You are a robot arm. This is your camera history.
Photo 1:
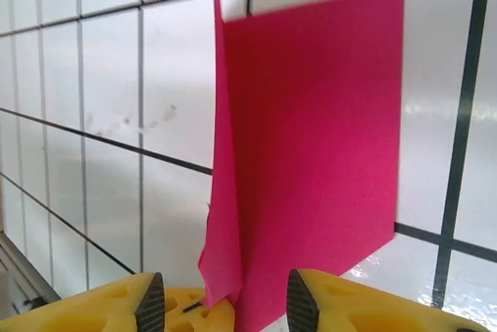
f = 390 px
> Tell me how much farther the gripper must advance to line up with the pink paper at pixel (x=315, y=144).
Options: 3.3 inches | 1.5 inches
3.3 inches
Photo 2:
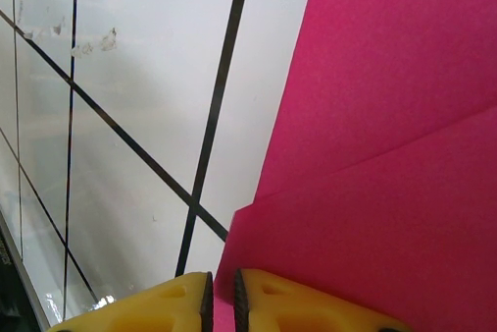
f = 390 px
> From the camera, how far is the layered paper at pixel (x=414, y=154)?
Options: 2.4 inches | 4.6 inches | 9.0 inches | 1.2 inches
2.4 inches
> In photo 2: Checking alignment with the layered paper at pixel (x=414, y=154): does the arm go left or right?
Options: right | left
right
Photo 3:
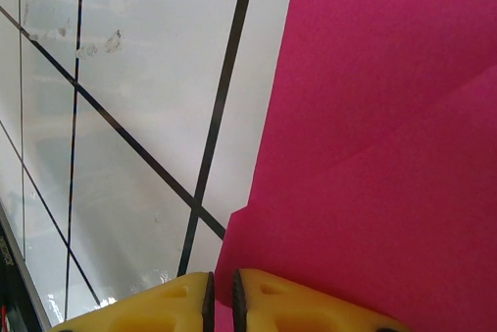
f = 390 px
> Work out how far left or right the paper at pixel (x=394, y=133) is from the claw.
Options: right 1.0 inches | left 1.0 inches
right 1.0 inches
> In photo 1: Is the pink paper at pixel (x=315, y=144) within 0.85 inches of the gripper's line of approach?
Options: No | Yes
No
